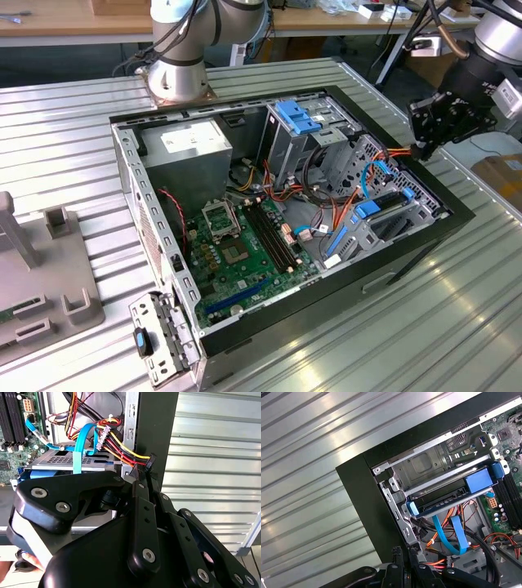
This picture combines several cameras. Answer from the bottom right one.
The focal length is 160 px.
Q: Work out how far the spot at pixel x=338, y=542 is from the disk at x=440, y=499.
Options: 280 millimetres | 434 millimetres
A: 280 millimetres
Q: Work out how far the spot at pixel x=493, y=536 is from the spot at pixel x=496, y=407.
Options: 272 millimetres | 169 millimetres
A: 272 millimetres
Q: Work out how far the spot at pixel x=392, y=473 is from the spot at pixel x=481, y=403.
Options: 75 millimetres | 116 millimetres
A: 116 millimetres
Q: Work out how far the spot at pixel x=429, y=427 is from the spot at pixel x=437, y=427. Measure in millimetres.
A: 8 millimetres.
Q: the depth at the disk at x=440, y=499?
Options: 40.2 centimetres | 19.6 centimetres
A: 19.6 centimetres
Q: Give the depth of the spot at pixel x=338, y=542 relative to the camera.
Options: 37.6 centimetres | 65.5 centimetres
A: 37.6 centimetres
